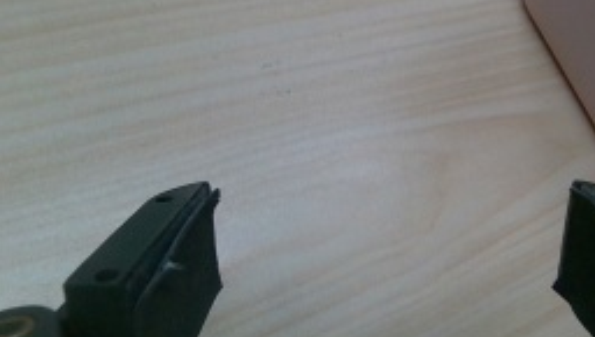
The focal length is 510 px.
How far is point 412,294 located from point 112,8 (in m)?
0.132

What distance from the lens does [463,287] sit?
0.522ft

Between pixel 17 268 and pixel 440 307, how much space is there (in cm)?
12.2

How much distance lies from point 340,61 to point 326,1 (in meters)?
0.024

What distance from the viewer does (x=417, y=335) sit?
5.98 inches

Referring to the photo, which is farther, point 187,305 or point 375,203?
point 375,203

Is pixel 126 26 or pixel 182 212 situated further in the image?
pixel 126 26

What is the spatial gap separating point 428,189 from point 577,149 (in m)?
0.065

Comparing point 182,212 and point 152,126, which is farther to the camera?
point 152,126

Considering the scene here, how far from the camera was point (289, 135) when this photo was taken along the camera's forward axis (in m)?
0.165

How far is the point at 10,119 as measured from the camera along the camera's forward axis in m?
0.152

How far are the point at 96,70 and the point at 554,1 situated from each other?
0.164 m

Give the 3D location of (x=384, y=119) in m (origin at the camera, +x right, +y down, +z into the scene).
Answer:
(0.030, -0.017, 0.173)

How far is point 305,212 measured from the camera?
0.158 meters

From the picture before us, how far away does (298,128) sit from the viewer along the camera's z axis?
6.53 inches

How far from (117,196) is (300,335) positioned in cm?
6.7

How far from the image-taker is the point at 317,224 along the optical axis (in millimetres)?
158

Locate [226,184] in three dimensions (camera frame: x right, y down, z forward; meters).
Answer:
(-0.021, 0.005, 0.157)

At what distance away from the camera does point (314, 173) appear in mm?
162

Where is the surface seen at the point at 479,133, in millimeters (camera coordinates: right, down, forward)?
(66, -13, 178)

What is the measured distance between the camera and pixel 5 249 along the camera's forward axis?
0.462 ft
